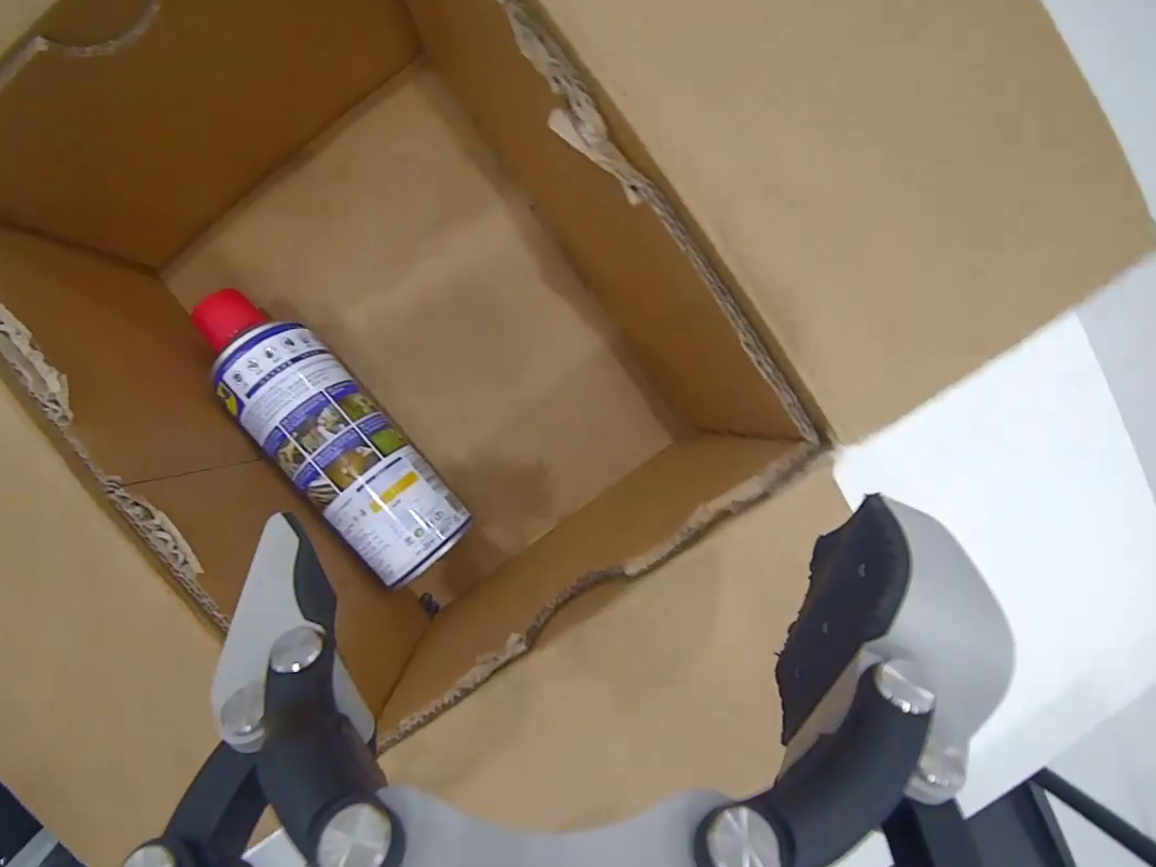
**Question:** 8.8 cm wide hole, the spray can near (x=275, y=377) pass or not
Write 1 for yes and 0 for no.
**Answer:** 1

**Question:** Tell me how long the spray can near (x=275, y=377) is, end to end.
**Answer:** 20 cm

**Question:** Work out how far the spray can near (x=275, y=377) is from the camera's viewpoint.
**Answer:** 26 cm

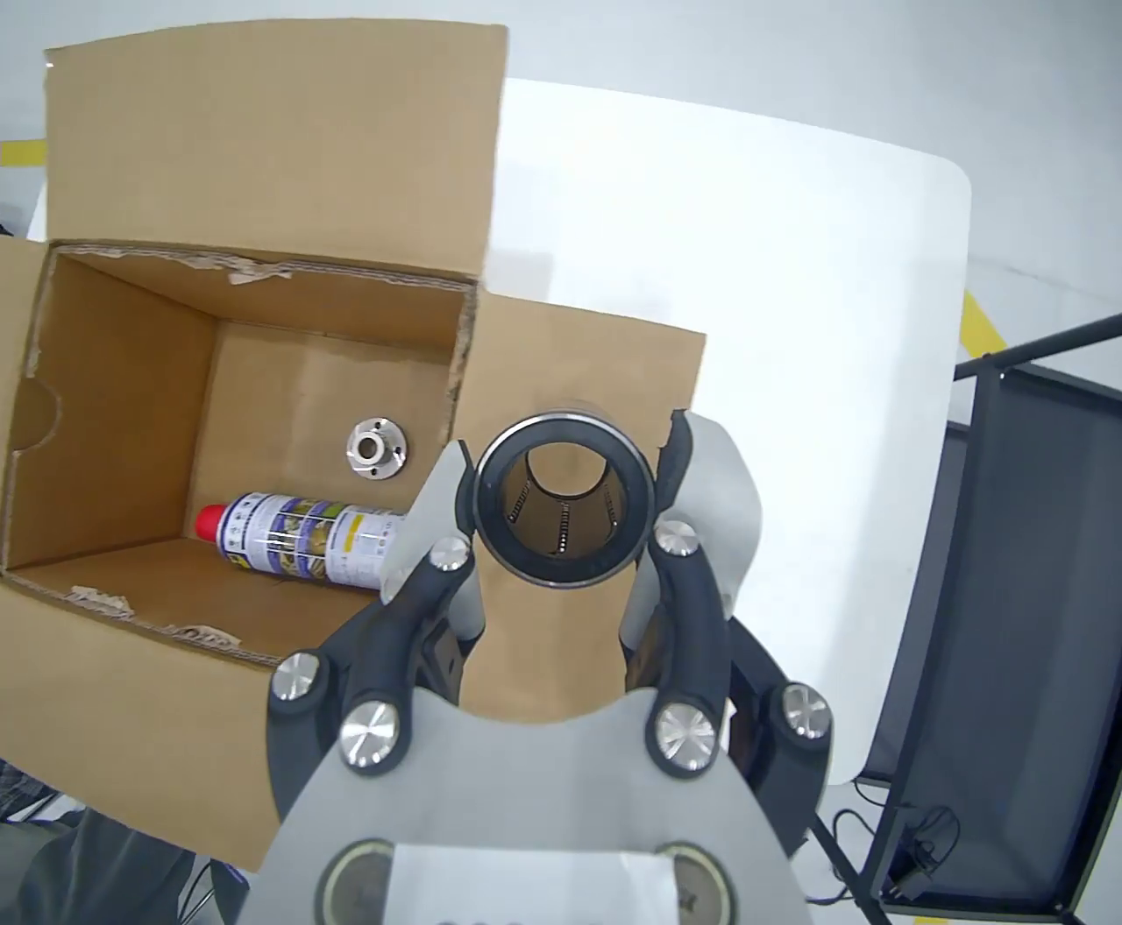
**Question:** 2 cm wide hole, the round silver flange near (x=375, y=444) pass or not
Write 1 for yes and 0 for no.
**Answer:** 0

**Question:** Work out how far the spray can near (x=278, y=534) is from the camera's viewpoint.
**Answer:** 32 cm

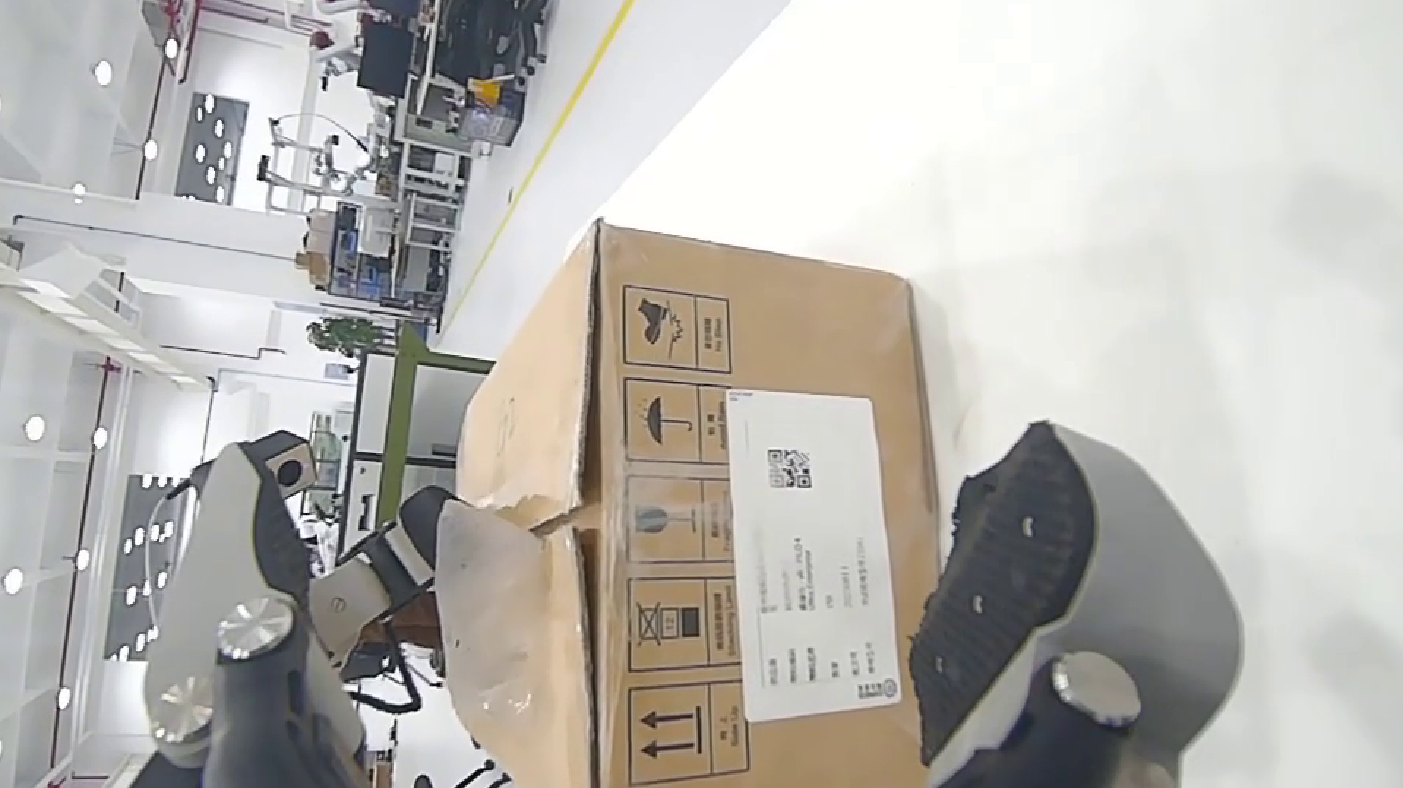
**Question:** Work out how far the white label near (x=815, y=605) is from the camera's viewpoint.
**Answer:** 28 cm

